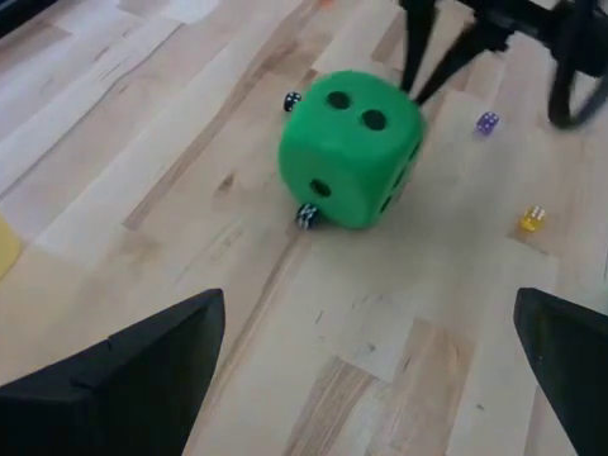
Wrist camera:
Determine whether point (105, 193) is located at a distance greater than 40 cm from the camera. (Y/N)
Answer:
N.
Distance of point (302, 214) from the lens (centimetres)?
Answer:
30.5
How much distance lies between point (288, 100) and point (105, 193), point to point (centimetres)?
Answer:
16.5
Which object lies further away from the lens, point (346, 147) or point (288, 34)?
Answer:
point (288, 34)
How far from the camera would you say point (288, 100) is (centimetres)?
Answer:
36.0
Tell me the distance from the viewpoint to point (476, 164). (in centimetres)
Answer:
34.3
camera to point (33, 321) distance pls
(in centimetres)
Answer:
27.0
